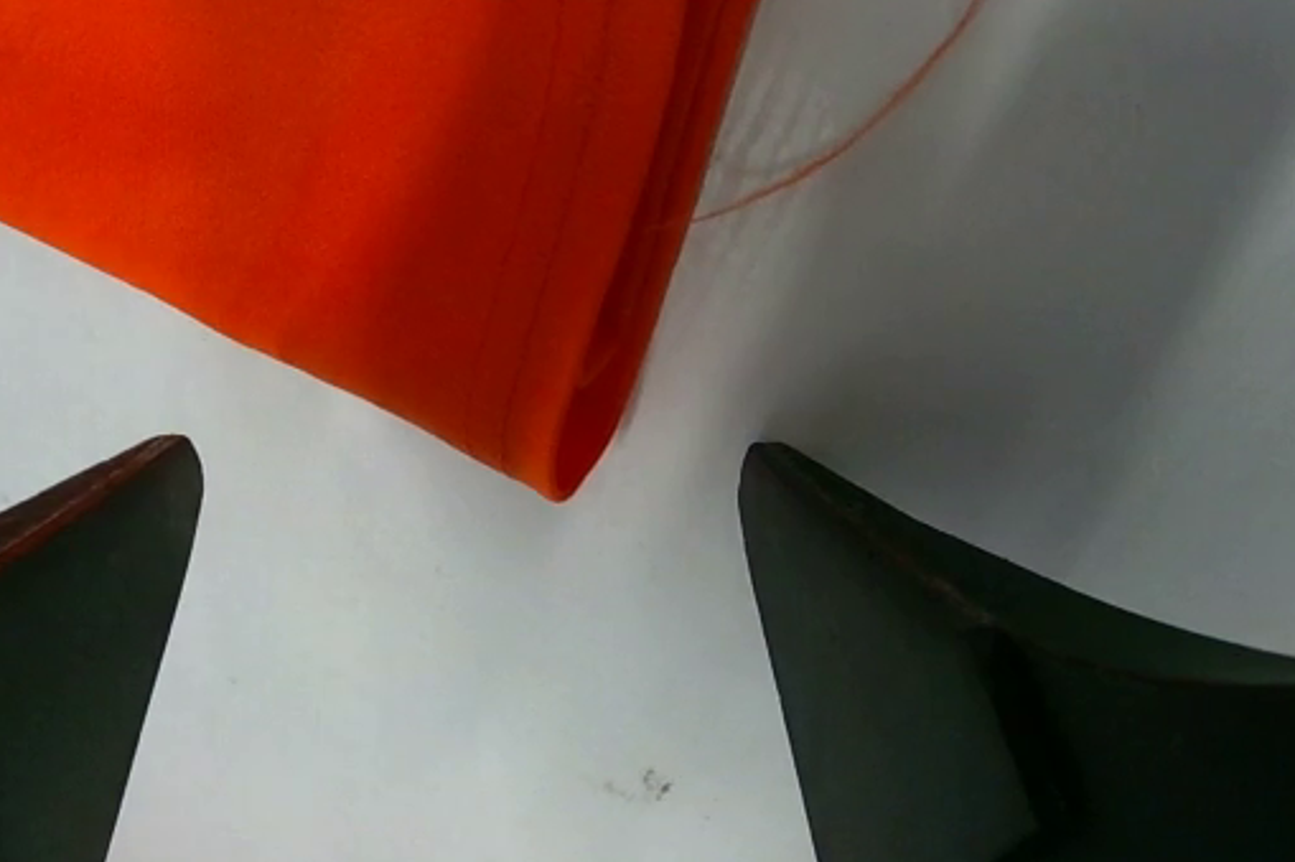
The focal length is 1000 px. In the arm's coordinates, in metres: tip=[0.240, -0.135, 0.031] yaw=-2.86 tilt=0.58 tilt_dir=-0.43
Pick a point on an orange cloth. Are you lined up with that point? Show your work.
Orange cloth: at (332, 24)
Going straight down, the gripper lands at: (486, 437)
Offset right in the picture ≈ -0.025 m
Offset up in the picture ≈ 0.059 m
Picture right, in the arm's axes = (cos(yaw), sin(yaw)) = (cos(-2.86), sin(-2.86)) = (-0.961, -0.278)
Picture up, in the arm's axes = (-sin(yaw), cos(yaw)) = (0.278, -0.961)
Move = offset right × picture right + offset up × picture up = -0.025 × (-0.961, -0.278) + 0.059 × (0.278, -0.961) = (0.040, -0.050) m
Target = tip + move = (0.240, -0.135) + (0.040, -0.050) = (0.280, -0.185) m
Distance to move = √(0.040² + (-0.050)²) = 0.064 m
Lined up (within 0.02 m)? 0.064 ≥ 0.02, so no
